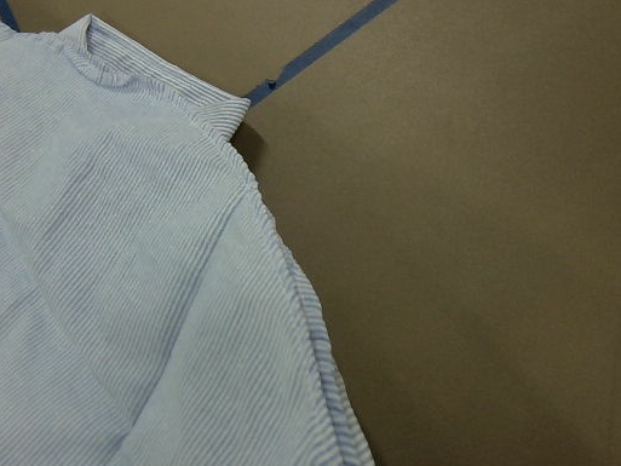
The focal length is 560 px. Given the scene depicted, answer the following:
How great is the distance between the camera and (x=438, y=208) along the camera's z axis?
27.0cm

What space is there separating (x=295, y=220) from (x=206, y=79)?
11.3 centimetres

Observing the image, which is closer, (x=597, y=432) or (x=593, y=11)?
(x=597, y=432)

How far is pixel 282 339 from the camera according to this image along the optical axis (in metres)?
0.20

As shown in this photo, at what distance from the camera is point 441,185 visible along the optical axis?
0.27m

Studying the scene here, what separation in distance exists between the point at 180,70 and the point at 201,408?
205 millimetres

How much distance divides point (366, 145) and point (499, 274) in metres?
0.09

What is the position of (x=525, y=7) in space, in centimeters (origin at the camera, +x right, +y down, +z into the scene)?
(11.2, -11.7, 28.9)

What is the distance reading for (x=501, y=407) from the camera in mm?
236

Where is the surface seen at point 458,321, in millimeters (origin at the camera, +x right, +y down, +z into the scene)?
(66, 40, 252)

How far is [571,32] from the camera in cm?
27.8

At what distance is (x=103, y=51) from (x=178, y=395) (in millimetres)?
239

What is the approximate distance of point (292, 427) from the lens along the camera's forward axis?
18.6 centimetres

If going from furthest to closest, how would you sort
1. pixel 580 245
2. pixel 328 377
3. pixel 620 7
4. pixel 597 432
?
pixel 620 7 → pixel 580 245 → pixel 597 432 → pixel 328 377

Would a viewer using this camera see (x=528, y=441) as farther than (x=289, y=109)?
No

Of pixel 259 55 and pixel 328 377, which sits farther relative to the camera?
pixel 259 55

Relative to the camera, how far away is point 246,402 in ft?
0.68

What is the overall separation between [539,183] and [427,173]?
0.168 ft

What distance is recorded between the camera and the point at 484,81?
0.928ft

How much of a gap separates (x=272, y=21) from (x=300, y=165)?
10.1 centimetres

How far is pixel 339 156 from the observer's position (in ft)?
0.97

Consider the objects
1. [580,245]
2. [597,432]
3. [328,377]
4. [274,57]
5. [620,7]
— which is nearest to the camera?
[328,377]

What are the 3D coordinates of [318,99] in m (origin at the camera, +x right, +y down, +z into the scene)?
(0.005, -0.074, 0.309)
